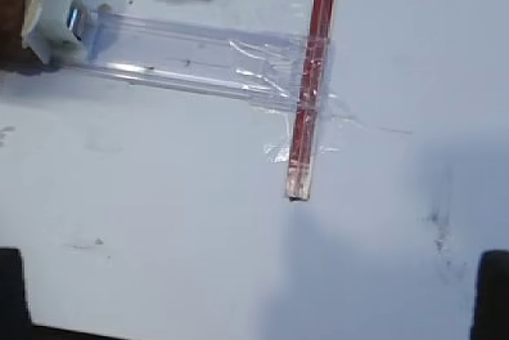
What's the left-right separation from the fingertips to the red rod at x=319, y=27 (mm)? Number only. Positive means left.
-38
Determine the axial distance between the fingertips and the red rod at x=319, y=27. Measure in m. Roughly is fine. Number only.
0.23
